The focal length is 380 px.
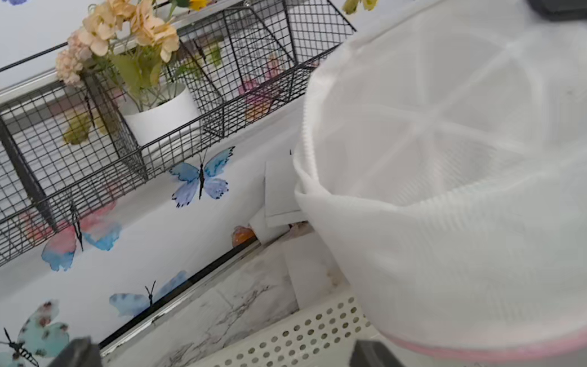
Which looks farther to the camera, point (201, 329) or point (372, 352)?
point (201, 329)

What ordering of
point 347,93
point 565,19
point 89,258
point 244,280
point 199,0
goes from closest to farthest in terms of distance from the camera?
point 565,19 < point 347,93 < point 199,0 < point 89,258 < point 244,280

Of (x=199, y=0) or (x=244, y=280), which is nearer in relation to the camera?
(x=199, y=0)

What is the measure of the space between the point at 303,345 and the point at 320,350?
0.025 metres

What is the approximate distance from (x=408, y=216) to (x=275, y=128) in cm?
57.3

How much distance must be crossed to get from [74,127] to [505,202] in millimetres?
501

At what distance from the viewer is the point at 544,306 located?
6.57 inches

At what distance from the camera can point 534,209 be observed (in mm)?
154

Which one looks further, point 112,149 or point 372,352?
point 112,149

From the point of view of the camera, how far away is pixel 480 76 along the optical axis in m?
0.179

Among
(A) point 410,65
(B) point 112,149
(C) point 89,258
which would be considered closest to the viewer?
(A) point 410,65

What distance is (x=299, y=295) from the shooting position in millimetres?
583

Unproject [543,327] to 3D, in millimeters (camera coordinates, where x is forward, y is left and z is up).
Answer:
(167, -90, -48)

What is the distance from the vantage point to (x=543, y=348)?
0.547 feet

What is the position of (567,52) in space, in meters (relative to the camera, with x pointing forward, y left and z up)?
(0.165, -0.103, 0.049)

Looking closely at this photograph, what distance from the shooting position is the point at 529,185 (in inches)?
5.95

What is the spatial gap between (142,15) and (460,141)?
29.8 centimetres

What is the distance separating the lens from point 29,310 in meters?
0.522

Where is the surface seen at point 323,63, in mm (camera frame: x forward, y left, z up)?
(229, -16, 68)

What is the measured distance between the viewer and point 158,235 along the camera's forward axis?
2.063 ft

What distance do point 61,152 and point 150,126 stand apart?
180 millimetres

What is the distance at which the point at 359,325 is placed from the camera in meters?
0.505

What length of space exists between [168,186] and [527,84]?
1.775 ft
